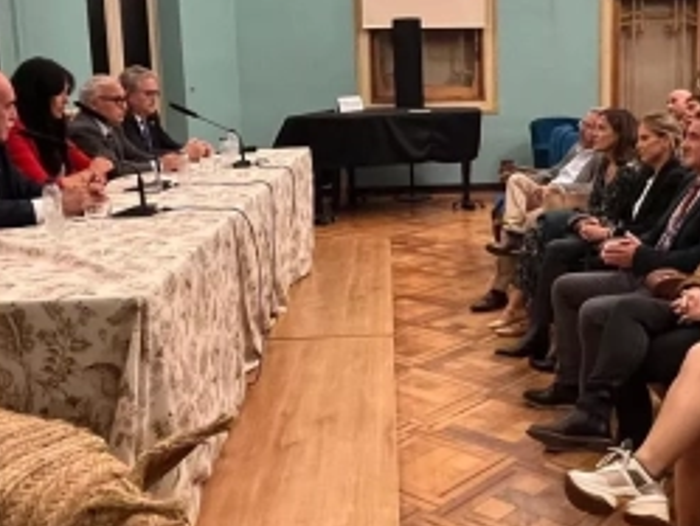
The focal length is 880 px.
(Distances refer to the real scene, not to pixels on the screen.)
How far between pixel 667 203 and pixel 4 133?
216 cm

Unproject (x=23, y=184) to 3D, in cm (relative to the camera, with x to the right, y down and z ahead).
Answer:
(-104, -26, 299)

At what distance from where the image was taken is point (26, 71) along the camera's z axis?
354 centimetres

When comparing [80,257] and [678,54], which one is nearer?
[80,257]

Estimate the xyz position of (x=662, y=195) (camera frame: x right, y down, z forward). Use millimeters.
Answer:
(1125, -243, 3019)

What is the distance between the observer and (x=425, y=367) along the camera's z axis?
350 cm

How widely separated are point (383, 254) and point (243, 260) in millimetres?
2129

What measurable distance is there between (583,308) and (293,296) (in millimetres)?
1721

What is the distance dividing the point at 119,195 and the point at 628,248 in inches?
70.7

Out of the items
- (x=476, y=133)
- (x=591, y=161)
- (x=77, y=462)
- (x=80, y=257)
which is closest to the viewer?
(x=77, y=462)

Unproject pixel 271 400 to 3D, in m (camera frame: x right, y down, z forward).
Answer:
(-0.23, 0.43, 2.84)

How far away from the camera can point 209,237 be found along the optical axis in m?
2.34

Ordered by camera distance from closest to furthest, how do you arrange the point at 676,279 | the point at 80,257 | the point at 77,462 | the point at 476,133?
the point at 77,462 < the point at 80,257 < the point at 676,279 < the point at 476,133

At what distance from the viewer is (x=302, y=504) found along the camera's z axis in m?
2.20

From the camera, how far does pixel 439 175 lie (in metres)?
7.55

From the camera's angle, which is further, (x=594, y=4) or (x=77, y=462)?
(x=594, y=4)

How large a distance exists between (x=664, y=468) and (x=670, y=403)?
0.45ft

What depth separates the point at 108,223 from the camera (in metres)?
2.57

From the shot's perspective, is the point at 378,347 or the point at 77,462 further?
the point at 378,347

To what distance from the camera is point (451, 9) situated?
7.20 m

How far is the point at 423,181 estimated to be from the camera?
7.53 metres

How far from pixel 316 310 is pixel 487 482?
147 cm

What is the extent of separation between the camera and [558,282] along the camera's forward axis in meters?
2.96
